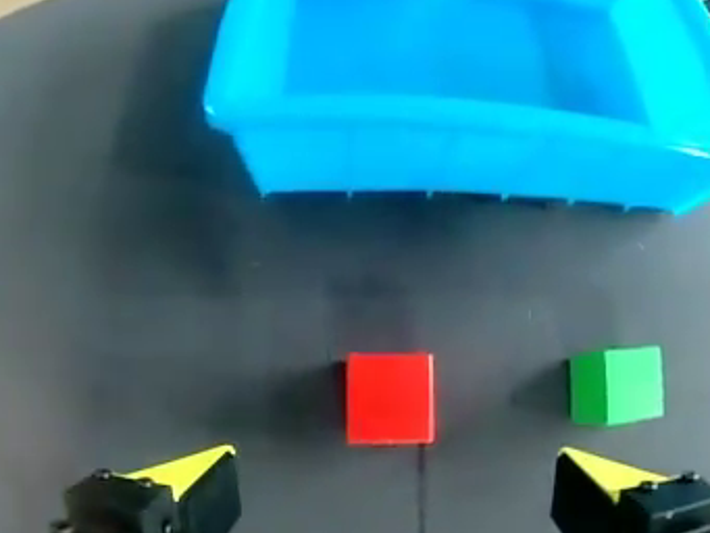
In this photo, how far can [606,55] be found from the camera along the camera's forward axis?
0.698 feet

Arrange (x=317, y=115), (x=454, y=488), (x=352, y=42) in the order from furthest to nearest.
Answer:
(x=352, y=42) → (x=454, y=488) → (x=317, y=115)

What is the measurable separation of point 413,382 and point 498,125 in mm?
84

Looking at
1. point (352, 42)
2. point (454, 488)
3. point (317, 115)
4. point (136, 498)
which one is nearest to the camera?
point (136, 498)

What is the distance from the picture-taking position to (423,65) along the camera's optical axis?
0.204 metres

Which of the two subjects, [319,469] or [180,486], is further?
[319,469]

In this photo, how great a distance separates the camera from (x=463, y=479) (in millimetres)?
156

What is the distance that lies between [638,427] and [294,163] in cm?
18.8

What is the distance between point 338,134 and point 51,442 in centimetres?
18.7

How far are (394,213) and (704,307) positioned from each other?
0.171m

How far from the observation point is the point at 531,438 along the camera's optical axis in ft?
0.526

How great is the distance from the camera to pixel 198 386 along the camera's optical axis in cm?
16.8

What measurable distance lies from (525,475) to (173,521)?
141 millimetres

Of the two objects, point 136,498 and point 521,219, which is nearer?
point 136,498

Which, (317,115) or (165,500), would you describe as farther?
(317,115)

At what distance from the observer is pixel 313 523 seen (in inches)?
6.01

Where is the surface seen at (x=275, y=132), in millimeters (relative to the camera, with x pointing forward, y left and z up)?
(135, 26, 43)

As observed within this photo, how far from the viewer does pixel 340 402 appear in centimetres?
16.6

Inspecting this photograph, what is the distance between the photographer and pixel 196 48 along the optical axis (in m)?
0.215

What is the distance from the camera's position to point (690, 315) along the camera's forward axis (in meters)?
0.174

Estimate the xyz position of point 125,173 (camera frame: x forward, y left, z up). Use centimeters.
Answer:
(19.4, 11.4, 4.7)

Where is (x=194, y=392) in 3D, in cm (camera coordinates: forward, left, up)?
(16.7, 6.7, -5.1)

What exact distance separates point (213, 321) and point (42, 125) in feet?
0.566
